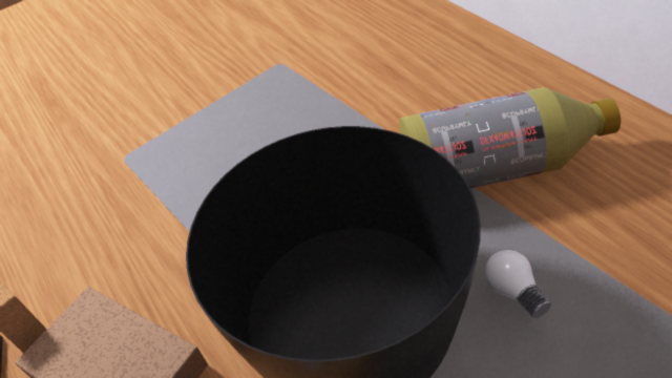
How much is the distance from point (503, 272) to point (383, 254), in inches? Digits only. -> 3.8
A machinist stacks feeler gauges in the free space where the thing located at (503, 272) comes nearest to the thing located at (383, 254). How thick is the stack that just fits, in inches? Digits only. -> 0.9
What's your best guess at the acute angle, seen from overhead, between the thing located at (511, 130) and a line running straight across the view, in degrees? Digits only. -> 9
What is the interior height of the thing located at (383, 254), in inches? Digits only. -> 3.9
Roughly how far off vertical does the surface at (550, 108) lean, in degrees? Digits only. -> 72
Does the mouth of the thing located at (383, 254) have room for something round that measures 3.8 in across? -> Yes.
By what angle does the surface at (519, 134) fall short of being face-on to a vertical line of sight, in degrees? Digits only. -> 44
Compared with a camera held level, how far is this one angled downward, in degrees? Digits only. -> 47
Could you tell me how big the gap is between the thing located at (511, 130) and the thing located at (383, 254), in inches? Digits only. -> 0.9
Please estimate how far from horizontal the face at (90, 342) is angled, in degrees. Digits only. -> 0
